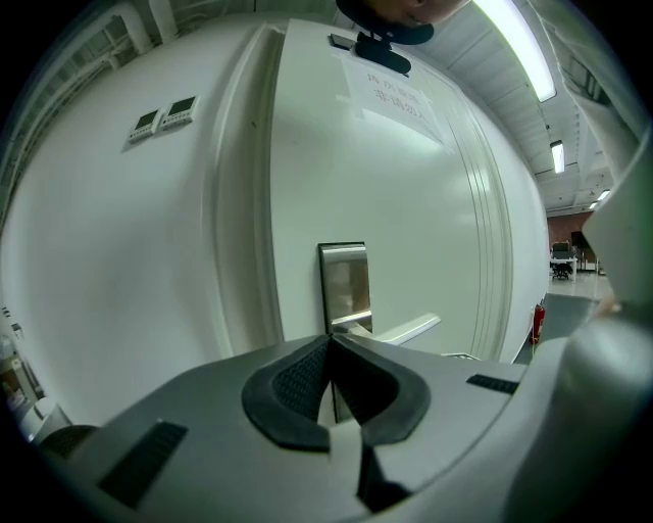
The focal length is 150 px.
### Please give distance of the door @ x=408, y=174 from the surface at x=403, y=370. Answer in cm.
The distance is about 32.2 cm.

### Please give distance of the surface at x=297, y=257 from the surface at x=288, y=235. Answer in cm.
The distance is about 3.0 cm.

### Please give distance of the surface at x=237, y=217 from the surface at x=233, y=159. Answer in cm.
The distance is about 10.5 cm.

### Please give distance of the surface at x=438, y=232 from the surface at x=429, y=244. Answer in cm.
The distance is about 4.6 cm.

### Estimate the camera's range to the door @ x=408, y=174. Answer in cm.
I'd estimate 26.0 cm.

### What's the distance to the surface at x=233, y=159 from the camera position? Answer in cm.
Looks like 21.0 cm.

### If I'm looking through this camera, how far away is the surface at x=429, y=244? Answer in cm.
Depth: 27.4 cm.

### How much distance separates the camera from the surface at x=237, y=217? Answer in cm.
Roughly 21.5 cm.

